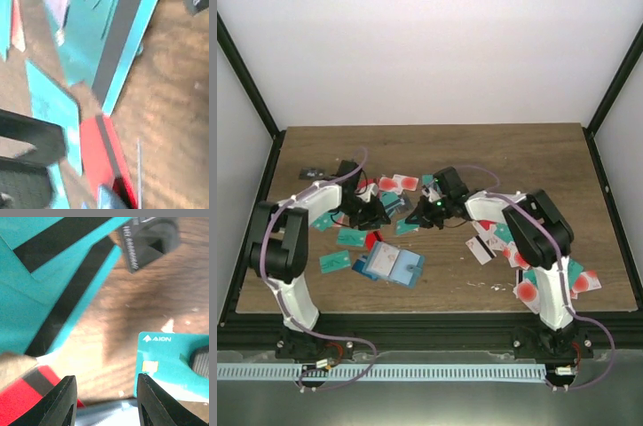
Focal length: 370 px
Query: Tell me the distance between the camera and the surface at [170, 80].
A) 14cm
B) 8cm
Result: A)
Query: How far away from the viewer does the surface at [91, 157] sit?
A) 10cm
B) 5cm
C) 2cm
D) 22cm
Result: D)
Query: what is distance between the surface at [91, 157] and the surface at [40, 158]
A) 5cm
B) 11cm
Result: A)
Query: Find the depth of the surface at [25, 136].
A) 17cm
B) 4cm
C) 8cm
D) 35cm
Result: A)
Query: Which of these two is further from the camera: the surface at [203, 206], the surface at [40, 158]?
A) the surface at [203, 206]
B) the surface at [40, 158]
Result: B)
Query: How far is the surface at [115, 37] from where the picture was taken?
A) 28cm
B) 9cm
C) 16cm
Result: C)
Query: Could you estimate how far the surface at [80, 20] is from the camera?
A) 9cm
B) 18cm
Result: B)
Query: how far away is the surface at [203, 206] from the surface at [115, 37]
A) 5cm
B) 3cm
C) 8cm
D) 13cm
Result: C)
